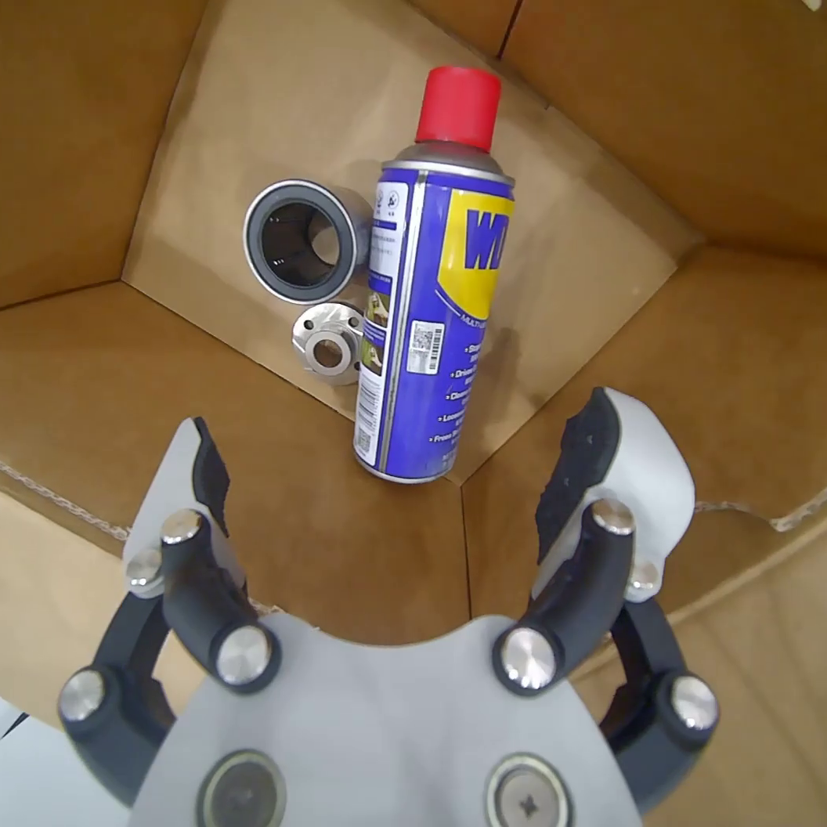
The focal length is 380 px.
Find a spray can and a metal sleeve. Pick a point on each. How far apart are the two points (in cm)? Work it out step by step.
Spray can: at (431, 315), depth ≈ 17.0 cm
Metal sleeve: at (299, 239), depth ≈ 20.3 cm
Offset across the image ≈ 8.5 cm
Depth offset = 20.3 − 17.0 = 3.3 cm
Total distance = √(offset across the image² + depth offset²) = √(8.5² + 3.3²) = 9.1 cm
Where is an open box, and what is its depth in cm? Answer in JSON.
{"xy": [30, 374], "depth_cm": 16.1}
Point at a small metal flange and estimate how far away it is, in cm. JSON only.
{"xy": [325, 344], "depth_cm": 23.9}
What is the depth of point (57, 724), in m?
0.16
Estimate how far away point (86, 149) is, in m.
0.17
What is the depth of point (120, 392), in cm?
18.2
